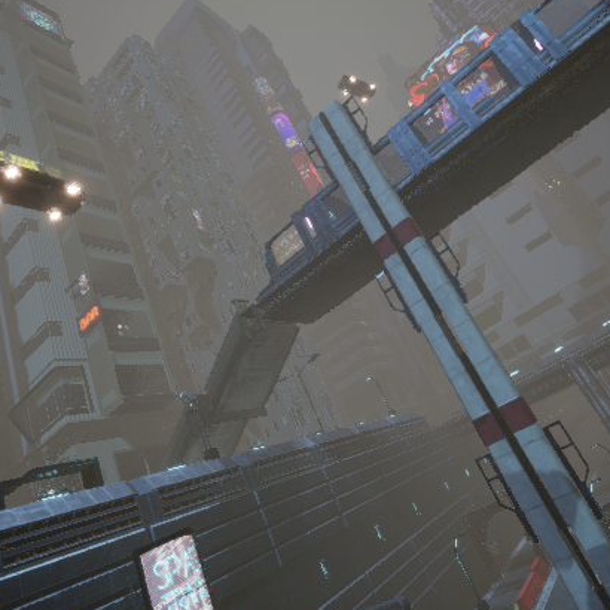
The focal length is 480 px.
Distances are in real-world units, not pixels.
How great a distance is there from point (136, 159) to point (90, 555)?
64.5 meters

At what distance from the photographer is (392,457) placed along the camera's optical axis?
3536cm

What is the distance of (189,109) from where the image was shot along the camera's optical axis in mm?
77030

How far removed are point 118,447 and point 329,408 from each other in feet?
84.1

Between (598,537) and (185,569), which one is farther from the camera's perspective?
(185,569)

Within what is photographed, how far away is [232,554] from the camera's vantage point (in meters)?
21.2

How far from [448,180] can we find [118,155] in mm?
68651

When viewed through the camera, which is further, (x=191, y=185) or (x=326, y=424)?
(x=191, y=185)

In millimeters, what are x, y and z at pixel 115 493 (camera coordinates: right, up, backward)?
(-7522, -7472, -19714)

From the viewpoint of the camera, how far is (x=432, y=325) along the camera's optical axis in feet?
66.7

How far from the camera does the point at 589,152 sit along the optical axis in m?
75.7

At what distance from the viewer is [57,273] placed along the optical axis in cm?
4769

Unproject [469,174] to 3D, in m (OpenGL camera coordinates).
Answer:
(7.94, 6.29, -22.31)

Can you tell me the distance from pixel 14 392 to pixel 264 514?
33620 mm

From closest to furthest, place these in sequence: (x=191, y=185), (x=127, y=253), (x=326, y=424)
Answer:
(x=127, y=253) < (x=326, y=424) < (x=191, y=185)

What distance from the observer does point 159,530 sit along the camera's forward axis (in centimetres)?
1942

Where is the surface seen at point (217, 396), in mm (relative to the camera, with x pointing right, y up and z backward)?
(-5278, -5562, -29784)

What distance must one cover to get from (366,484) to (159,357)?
83.2ft

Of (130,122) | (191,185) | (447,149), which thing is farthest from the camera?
(130,122)

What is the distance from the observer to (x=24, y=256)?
4758cm

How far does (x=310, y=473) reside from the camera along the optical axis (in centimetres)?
2771

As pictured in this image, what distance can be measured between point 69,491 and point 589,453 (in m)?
81.4

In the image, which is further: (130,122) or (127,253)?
(130,122)
